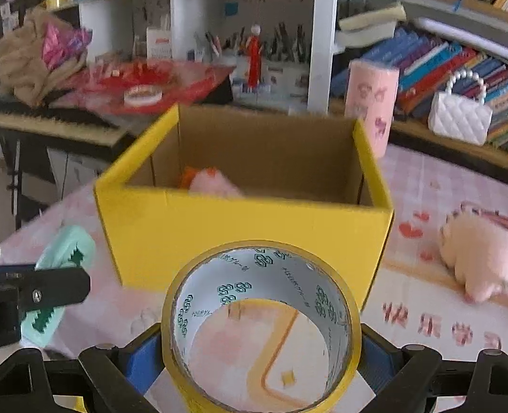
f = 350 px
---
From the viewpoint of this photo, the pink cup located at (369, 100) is 55.1 centimeters away.
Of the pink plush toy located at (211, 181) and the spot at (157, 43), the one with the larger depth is the spot at (157, 43).
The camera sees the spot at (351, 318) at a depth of 11.7 centimeters.
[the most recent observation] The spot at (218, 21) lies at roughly 99.2 centimeters from the camera.
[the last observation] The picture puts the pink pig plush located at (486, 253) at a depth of 30.8 centimeters.
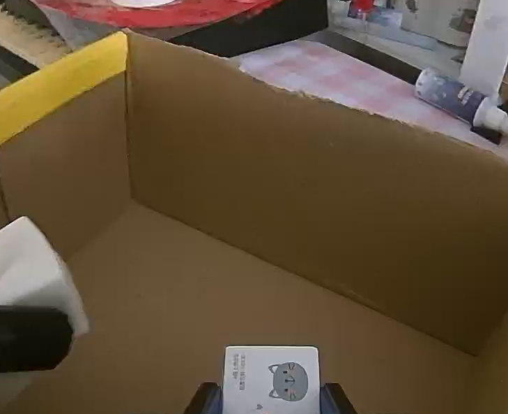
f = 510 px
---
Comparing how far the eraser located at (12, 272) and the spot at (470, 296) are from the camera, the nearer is the eraser located at (12, 272).
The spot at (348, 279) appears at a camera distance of 28.7 centimeters.
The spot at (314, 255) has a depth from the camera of 29.0 centimeters.
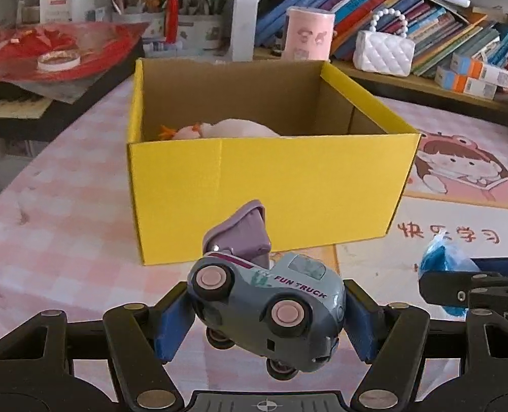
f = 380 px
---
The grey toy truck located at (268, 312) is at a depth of 11.5 centimeters.
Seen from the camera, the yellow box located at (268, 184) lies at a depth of 29.3 centimeters.
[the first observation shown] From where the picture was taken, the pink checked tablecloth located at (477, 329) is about 29.7 centimeters away.
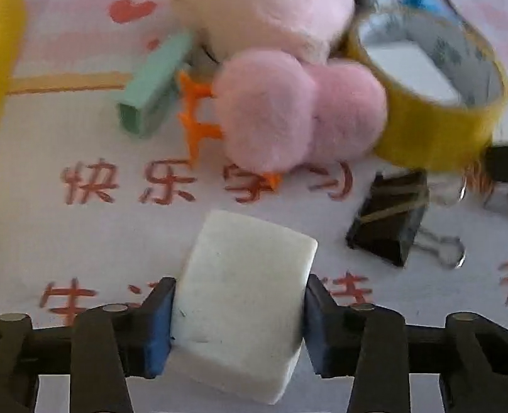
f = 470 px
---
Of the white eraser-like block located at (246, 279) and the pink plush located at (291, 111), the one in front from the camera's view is the white eraser-like block.
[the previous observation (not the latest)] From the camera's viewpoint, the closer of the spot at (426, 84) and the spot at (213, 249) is the spot at (213, 249).
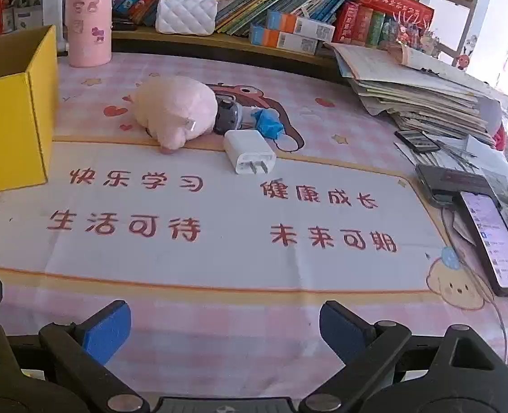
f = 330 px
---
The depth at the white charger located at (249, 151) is 35.5 centimeters.
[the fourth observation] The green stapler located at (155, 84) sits 21.9 centimeters from the camera.
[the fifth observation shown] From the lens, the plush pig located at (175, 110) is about 33.2 centimeters away.
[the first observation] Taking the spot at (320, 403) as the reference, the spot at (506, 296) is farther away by 23.4 centimeters.
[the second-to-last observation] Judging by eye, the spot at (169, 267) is 19.0 centimeters from the camera.
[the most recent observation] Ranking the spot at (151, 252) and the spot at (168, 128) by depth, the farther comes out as the spot at (168, 128).
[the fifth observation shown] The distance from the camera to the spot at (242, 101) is 51.3 centimeters.
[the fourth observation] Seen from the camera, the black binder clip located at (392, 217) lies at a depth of 19.2 centimeters.
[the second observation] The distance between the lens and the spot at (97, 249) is 30.5 centimeters.
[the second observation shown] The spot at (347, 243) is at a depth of 27.5 centimeters.
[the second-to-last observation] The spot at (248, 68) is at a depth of 18.0 centimeters.
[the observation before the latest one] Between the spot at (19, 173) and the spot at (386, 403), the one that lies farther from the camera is the spot at (19, 173).
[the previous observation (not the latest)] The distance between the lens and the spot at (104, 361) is 7.8 centimeters.
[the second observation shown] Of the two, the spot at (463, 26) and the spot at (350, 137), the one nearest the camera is the spot at (350, 137).
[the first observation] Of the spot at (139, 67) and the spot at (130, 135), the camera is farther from the spot at (139, 67).
